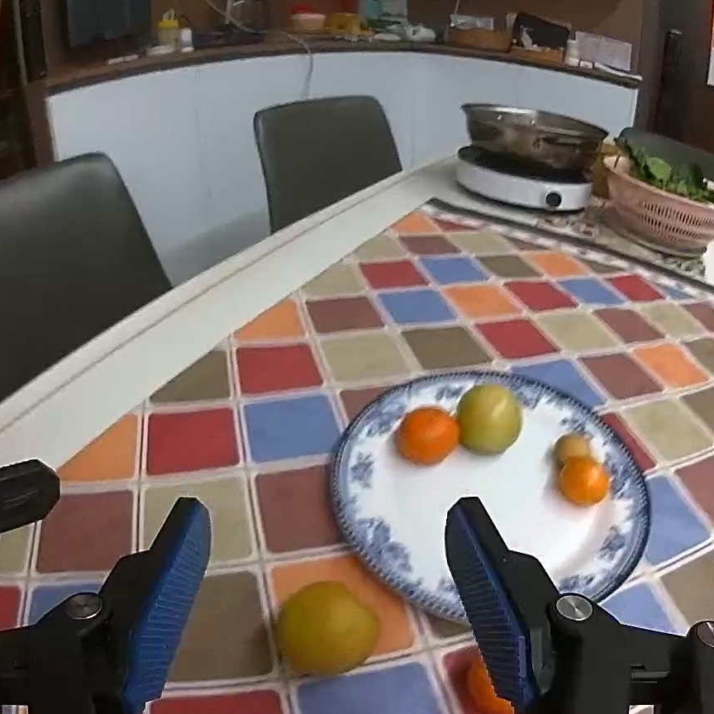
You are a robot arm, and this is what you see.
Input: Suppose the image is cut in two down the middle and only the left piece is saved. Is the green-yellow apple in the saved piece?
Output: No
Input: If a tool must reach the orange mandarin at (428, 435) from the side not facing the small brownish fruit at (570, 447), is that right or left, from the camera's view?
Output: Left
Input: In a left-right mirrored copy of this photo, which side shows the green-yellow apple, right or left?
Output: Left
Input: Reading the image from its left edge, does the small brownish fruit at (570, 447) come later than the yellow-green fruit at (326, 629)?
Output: Yes
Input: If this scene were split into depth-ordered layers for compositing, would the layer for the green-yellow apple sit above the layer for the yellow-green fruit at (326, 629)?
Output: No
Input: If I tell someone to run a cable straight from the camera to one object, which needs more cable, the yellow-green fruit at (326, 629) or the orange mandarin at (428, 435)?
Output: The orange mandarin
